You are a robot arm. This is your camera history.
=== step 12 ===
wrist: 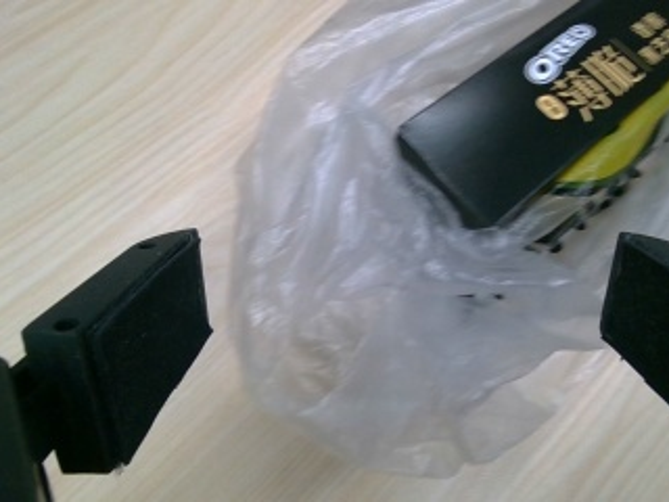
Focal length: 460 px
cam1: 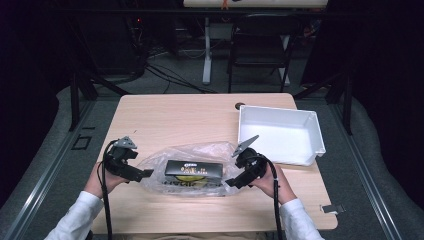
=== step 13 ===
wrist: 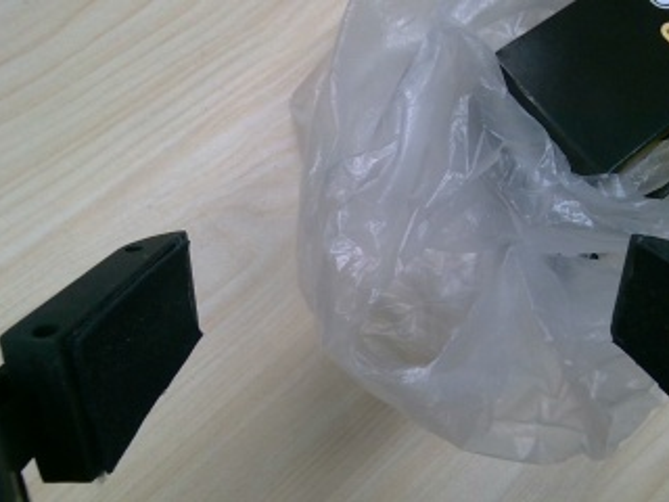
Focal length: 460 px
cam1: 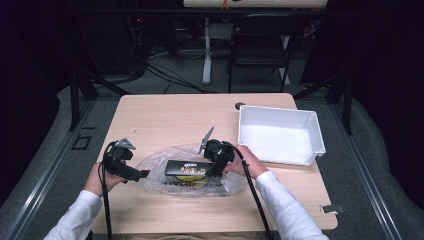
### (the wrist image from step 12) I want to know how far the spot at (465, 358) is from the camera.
19.1 centimetres

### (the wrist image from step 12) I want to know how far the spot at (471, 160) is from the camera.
17.0 centimetres

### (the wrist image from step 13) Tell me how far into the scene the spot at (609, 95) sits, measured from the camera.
13.9 centimetres

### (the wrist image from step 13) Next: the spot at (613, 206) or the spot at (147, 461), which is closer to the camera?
The spot at (613, 206)

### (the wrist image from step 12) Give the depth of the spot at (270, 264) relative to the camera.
20.7 centimetres

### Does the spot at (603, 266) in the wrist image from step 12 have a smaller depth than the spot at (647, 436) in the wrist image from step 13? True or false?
False

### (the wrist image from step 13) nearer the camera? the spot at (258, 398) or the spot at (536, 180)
The spot at (536, 180)

